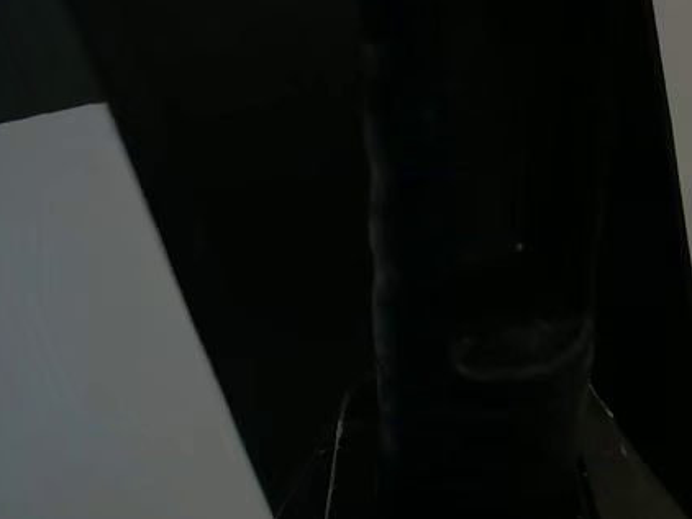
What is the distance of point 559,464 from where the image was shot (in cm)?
6.5

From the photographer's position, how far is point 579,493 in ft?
0.220

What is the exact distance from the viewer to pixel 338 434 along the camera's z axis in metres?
0.078

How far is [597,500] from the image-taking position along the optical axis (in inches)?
2.58

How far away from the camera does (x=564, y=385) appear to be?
63mm

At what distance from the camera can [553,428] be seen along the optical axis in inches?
2.50
